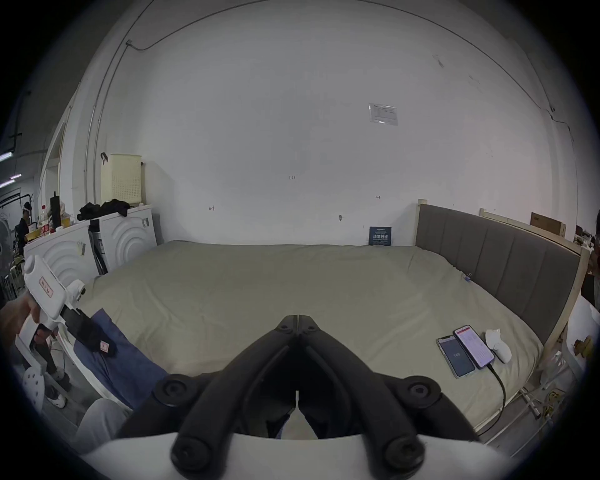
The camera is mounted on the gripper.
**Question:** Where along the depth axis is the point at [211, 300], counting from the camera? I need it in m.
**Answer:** 0.558 metres

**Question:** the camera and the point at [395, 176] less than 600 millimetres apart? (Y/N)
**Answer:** N

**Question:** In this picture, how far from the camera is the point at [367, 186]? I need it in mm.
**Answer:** 1147 millimetres

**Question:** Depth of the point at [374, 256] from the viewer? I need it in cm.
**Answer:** 95.4 centimetres

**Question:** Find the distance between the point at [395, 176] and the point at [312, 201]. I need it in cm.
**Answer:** 64.1 centimetres

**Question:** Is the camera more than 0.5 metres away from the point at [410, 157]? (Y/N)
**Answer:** Y

